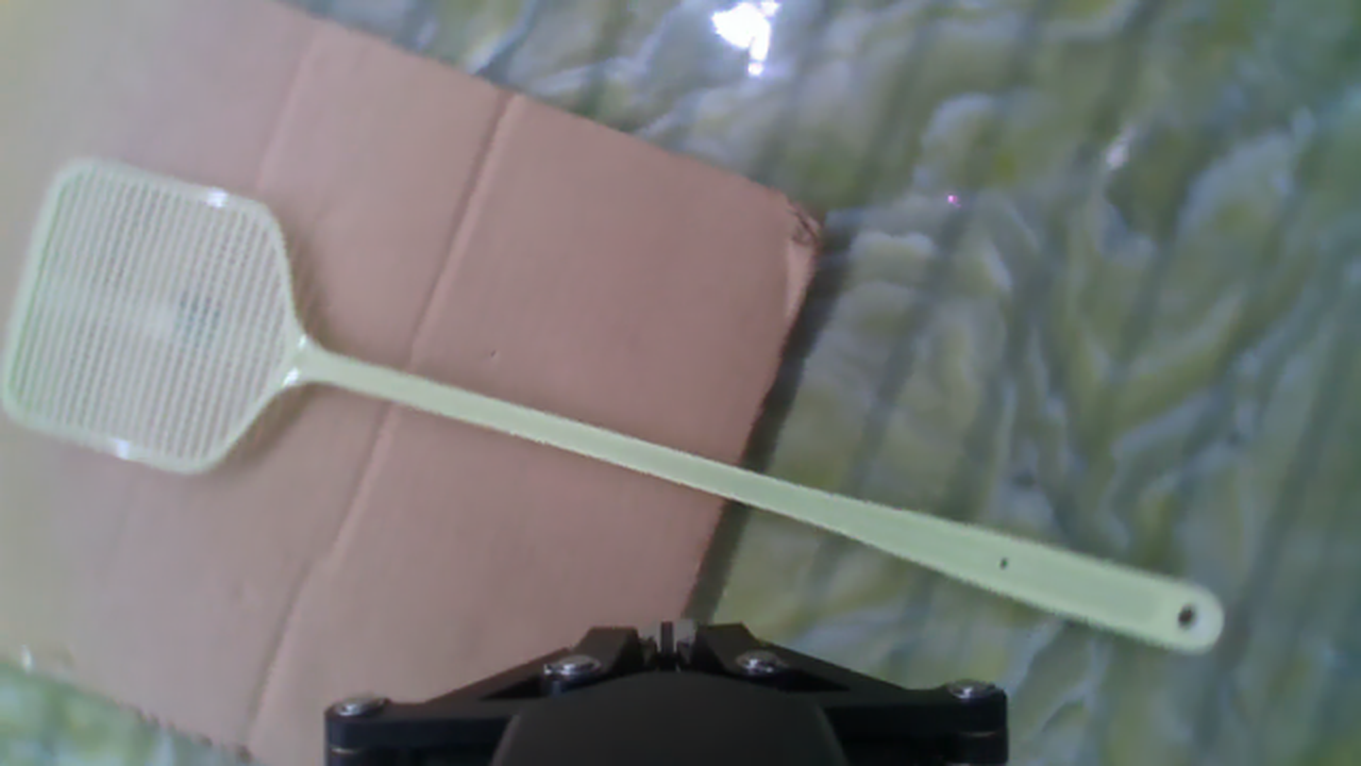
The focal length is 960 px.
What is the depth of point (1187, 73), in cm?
37.8
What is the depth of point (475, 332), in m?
0.382
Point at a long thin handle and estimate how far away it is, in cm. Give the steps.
Pixel: (1132, 603)
Opposite edges: (298, 375), (1221, 627)
Size in the image = √((1221 - 298)² + (627 - 375)²) = 957 px
True size ≈ 36.5 cm
Depth = focal length · true size / size in the image = 960 · 36.5 / 957 = 36.6 cm
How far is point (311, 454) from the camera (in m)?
0.385
